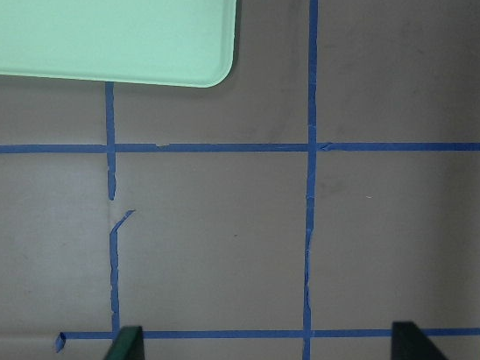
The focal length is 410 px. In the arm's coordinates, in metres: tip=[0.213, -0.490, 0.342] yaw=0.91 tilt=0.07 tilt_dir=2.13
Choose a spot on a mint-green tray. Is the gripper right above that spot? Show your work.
Mint-green tray: at (92, 18)
Going straight down, the gripper lands at: (241, 222)
Error right in the image ≈ -0.164 m
Error up in the image ≈ 0.240 m
Image right, in the arm's axes = (cos(yaw), sin(yaw)) = (cos(0.91), sin(0.91)) = (0.614, 0.790)
Image up, in the arm's axes = (-sin(yaw), cos(yaw)) = (-0.790, 0.614)
Move = error right * image right + error up * image up = -0.164 * (0.614, 0.790) + 0.240 * (-0.790, 0.614) = (-0.290, 0.018) m
Target = tip + move = (0.213, -0.490) + (-0.290, 0.018) = (-0.077, -0.472) m
Length of the move = sqrt((-0.290)^2 + 0.018^2) = 0.291 m
Lined up (within 0.02 m)? 0.291 >= 0.02, so no
